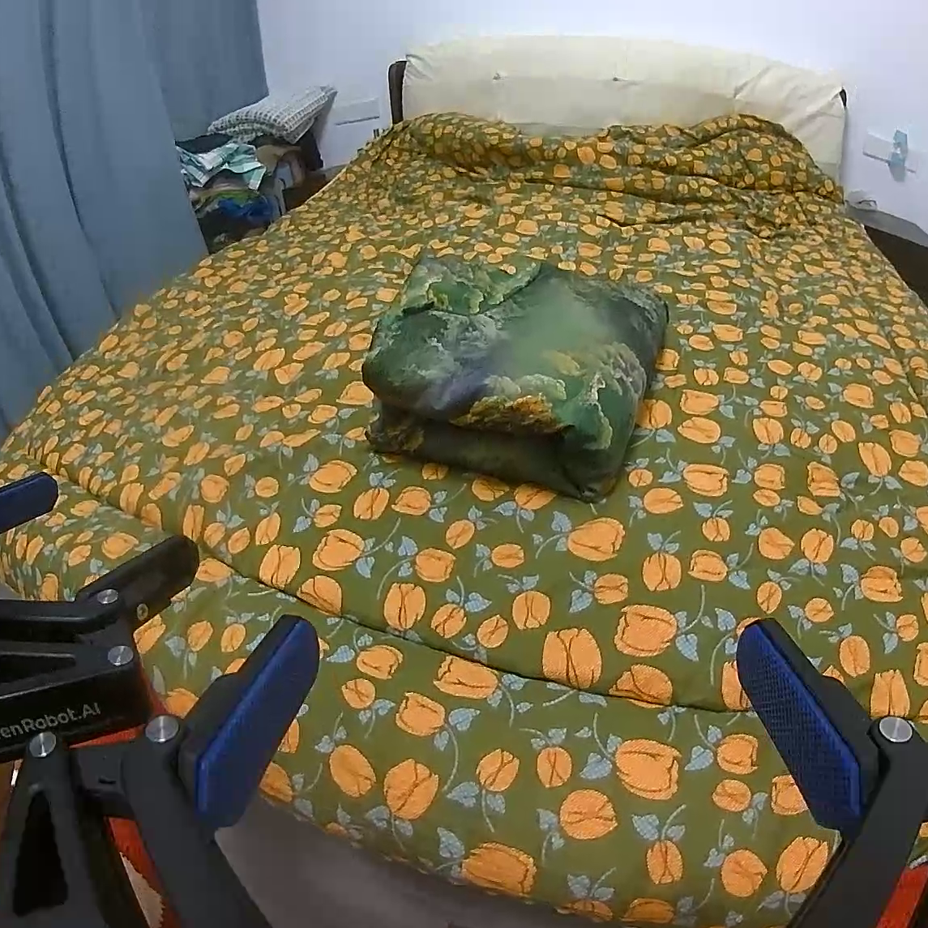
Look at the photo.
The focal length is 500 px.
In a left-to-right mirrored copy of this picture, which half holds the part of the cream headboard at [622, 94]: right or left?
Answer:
left
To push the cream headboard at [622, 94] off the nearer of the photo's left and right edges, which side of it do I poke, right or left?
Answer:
left
